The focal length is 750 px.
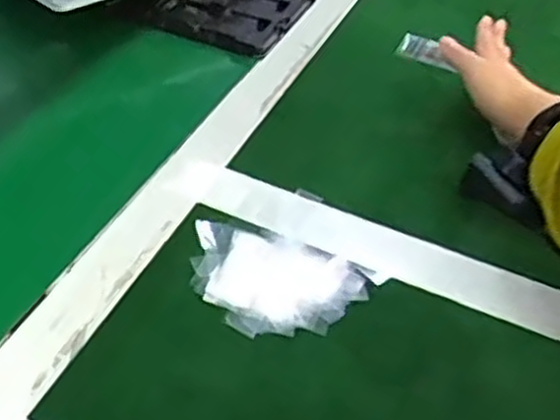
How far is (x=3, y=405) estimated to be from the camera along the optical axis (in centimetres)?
38.6

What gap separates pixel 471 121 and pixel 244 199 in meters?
0.225

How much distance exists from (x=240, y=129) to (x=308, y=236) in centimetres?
14.8

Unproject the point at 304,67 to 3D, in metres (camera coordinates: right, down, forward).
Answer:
(0.020, -0.142, 0.763)

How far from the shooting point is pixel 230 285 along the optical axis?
492 millimetres

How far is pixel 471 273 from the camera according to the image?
21.91 inches

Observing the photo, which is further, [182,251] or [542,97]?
[542,97]

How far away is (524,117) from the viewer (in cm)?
64.9

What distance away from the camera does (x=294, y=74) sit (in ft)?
2.431

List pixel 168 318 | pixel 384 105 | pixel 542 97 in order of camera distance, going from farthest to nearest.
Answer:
pixel 384 105
pixel 542 97
pixel 168 318

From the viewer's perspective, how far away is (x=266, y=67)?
736mm

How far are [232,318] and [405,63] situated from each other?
0.411m

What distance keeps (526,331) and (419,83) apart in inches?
12.26

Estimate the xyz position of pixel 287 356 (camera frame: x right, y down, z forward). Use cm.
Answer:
(0.2, 8.7, 45.8)

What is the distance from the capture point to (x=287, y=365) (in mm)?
451

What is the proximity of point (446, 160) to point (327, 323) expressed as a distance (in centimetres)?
22.4

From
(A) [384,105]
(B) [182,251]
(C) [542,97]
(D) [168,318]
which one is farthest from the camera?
(A) [384,105]

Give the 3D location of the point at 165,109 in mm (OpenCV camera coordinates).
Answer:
(-126, -109, 803)

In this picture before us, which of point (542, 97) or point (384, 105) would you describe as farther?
point (384, 105)

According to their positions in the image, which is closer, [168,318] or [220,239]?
[168,318]

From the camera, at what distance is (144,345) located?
43.8 centimetres

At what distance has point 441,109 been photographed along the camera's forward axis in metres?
0.724

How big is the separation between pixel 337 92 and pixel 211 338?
1.151ft
